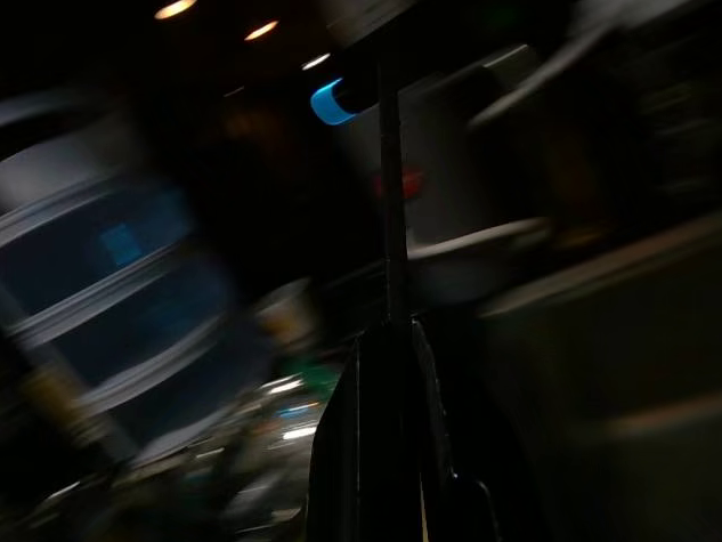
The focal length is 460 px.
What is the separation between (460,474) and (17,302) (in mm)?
584

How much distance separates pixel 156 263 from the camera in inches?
21.13

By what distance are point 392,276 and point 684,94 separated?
49.4 centimetres

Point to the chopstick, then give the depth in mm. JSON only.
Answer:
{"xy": [390, 192], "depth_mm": 115}

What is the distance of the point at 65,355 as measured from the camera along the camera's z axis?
0.52 metres

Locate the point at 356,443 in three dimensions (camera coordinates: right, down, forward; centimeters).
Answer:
(-0.1, 2.6, 7.0)

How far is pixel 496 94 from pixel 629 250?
211 millimetres

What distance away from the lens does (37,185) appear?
1.618 ft

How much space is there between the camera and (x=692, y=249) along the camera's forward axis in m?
0.45

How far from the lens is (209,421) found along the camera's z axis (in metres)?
0.57

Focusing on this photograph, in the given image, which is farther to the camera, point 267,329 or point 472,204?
point 267,329

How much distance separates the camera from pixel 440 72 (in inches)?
17.72

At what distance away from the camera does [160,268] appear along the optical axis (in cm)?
53.9

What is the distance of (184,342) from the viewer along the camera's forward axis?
54.5 cm

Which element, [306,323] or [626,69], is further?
[306,323]

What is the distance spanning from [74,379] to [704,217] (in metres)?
0.70

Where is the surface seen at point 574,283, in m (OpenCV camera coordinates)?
(0.225, 0.013, 0.485)
